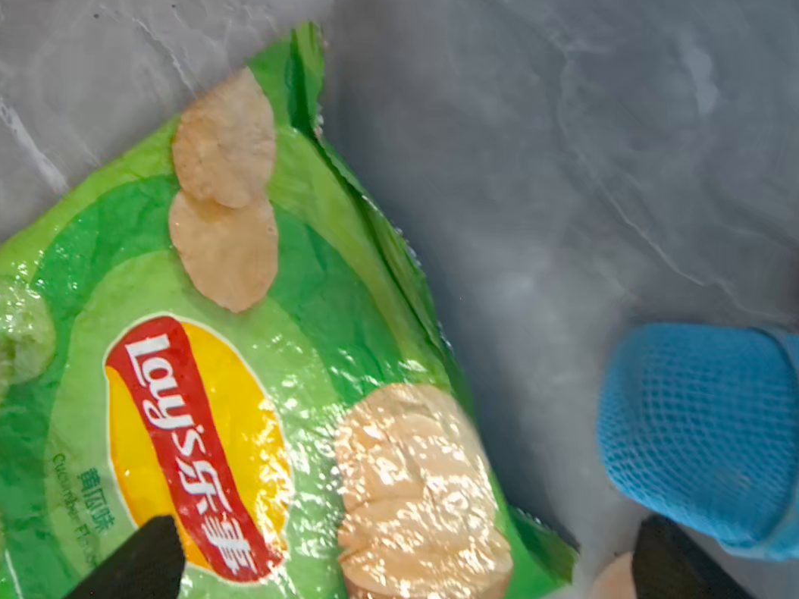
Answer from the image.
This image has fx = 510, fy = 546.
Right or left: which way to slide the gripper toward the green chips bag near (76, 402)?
Left

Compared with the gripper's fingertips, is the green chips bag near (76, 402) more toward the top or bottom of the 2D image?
Top

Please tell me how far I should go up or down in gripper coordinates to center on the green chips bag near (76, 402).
Down: 3.6 cm

